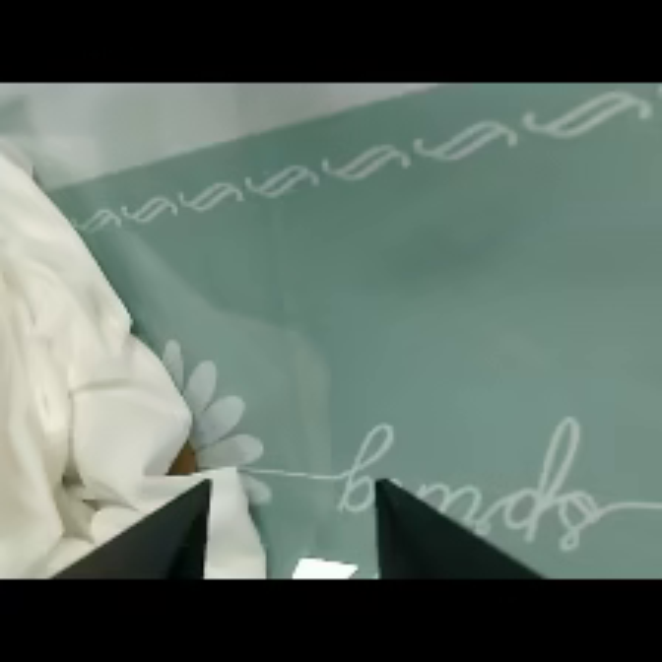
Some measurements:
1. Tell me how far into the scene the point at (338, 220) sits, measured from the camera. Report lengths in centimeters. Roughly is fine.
Approximately 24 centimeters.
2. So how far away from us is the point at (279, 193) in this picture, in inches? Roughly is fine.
Depth: 10 inches.
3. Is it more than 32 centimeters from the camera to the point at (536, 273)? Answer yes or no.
No
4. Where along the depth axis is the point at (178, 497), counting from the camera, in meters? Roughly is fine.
It's roughly 0.18 meters from the lens.
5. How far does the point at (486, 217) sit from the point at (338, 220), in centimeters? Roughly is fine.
5 centimeters
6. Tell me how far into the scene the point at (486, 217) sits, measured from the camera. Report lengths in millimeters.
Around 214 millimeters.
